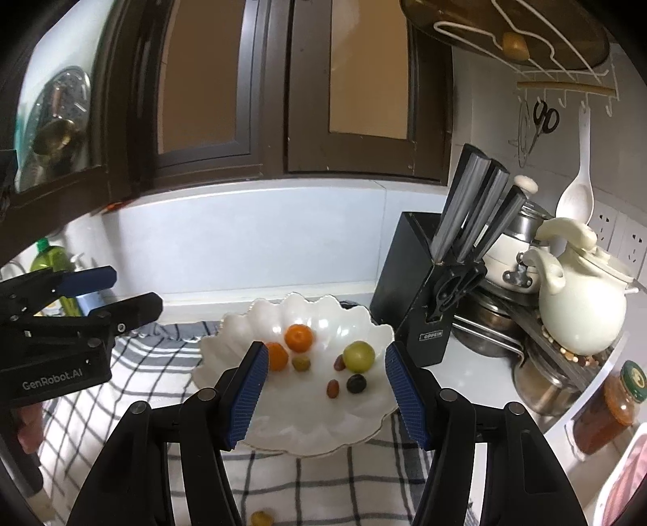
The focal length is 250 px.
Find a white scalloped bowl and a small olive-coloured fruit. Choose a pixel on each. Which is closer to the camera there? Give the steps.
White scalloped bowl: at (295, 418), depth ≈ 28.8 cm
Small olive-coloured fruit: at (358, 355), depth ≈ 33.7 cm
Depths: 28.8 < 33.7
Answer: white scalloped bowl
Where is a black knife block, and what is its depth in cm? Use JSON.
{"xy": [403, 302], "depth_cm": 33.7}
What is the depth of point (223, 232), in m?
0.400
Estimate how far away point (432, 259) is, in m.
0.268
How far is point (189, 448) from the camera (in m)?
0.049
